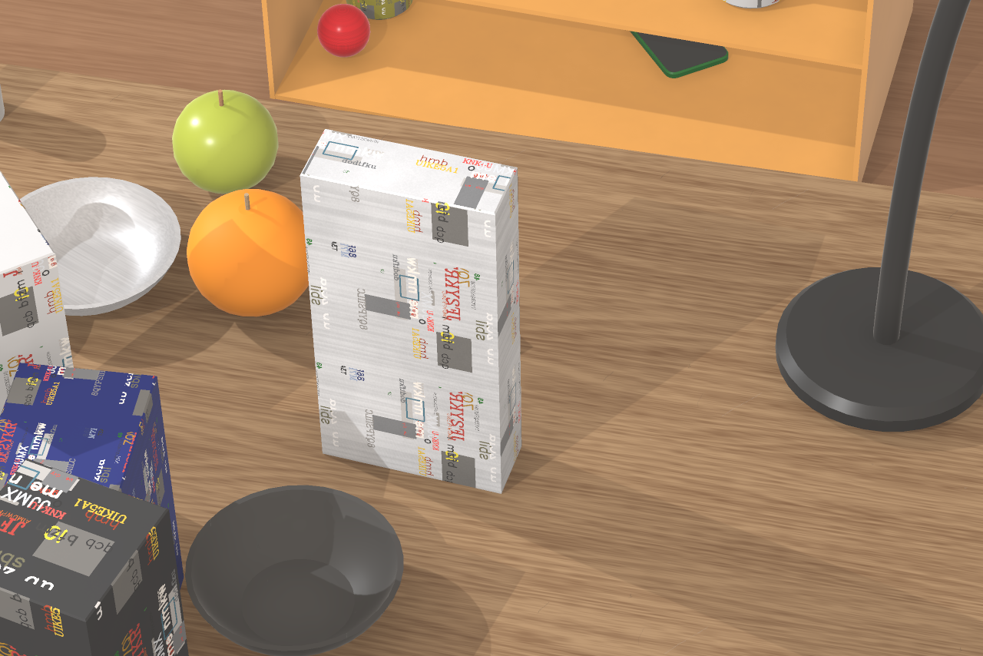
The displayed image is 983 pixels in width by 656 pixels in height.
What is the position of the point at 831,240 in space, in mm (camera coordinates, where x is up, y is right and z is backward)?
(49, 189, -1720)

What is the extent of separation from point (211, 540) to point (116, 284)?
219mm

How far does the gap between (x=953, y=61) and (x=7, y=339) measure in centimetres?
189.8

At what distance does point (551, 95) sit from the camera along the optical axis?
10.359ft

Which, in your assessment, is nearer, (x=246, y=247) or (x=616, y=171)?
(x=246, y=247)

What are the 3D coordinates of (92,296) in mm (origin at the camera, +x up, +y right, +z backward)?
(17, -219, -1693)

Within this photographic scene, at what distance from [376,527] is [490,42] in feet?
5.67

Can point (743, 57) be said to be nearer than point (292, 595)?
No

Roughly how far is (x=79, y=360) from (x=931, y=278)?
1.517ft

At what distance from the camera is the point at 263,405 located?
1637 millimetres

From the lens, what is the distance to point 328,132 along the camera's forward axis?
149.4 centimetres

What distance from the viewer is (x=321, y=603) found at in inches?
60.39

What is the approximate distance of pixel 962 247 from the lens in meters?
1.71

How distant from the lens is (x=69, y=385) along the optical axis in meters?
1.45

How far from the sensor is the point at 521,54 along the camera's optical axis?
10.516ft

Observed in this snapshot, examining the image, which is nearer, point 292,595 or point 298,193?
point 292,595

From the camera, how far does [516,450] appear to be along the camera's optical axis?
5.255ft
